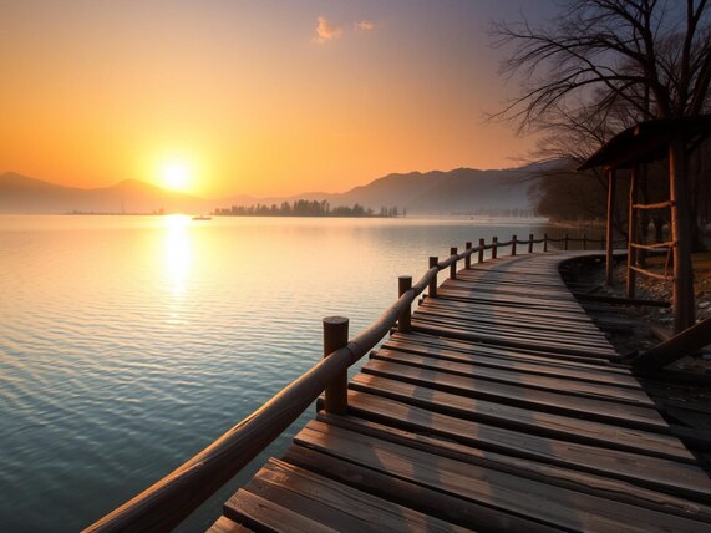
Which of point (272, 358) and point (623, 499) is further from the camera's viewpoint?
point (272, 358)

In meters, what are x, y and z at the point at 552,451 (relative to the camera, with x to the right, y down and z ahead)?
(1.76, 1.66, 3.38)

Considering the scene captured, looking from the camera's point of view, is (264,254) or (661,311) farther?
(264,254)

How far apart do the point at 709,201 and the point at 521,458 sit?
39.9m

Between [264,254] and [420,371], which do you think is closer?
[420,371]

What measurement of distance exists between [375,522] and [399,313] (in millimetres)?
3066

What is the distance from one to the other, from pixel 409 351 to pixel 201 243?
69404 mm

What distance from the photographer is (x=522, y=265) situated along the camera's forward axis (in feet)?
56.4

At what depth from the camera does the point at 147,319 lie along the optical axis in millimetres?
16962

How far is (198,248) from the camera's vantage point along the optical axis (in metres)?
57.8

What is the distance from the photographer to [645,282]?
54.5ft

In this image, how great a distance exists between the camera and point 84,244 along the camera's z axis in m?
55.9

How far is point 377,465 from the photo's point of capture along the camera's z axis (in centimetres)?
310

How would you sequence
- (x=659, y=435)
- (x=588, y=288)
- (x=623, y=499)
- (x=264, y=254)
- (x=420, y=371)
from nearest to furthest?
(x=623, y=499)
(x=659, y=435)
(x=420, y=371)
(x=588, y=288)
(x=264, y=254)

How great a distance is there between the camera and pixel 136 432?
7.70m

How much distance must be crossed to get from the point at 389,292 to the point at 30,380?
17.5 meters

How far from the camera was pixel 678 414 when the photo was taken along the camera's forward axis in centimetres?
605

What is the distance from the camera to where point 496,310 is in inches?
348

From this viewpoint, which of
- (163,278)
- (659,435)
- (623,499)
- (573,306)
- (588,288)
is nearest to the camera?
(623,499)

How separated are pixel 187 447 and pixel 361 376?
4684 mm

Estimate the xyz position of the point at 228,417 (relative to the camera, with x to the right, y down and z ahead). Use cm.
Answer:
(-287, 341, 838)

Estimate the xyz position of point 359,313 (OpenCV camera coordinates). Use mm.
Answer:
(172, 2294, 18316)

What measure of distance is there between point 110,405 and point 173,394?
1.38m
